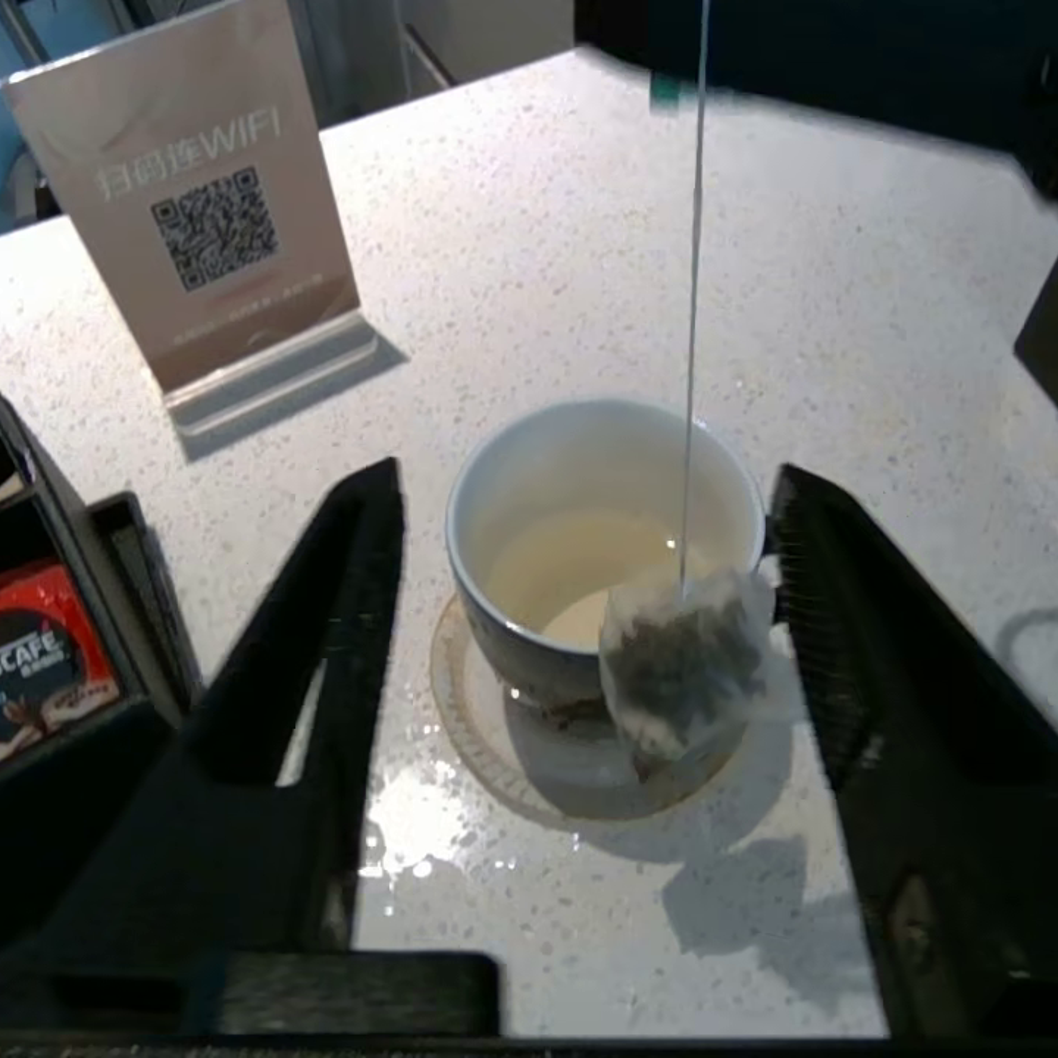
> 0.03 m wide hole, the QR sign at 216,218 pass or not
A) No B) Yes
A
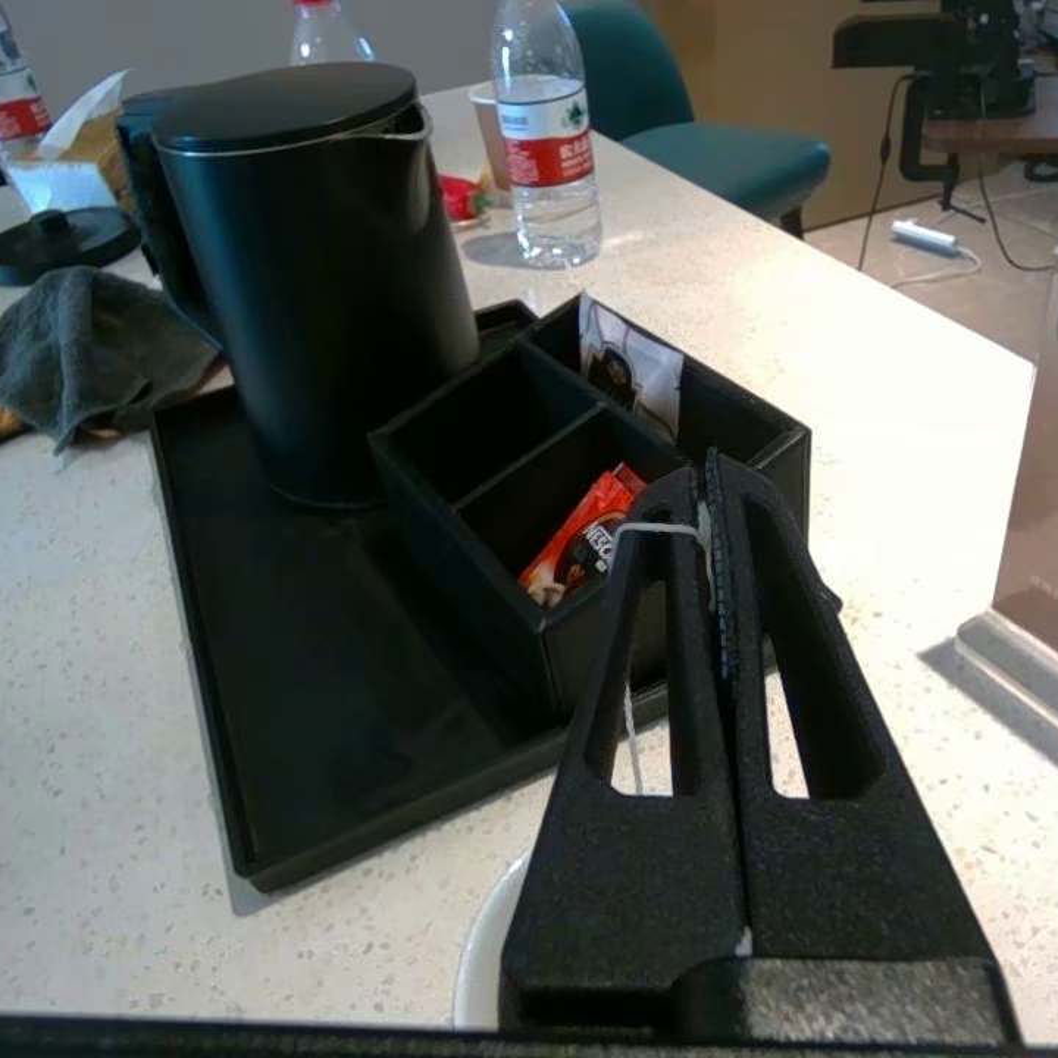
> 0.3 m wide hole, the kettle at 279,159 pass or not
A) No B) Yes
B
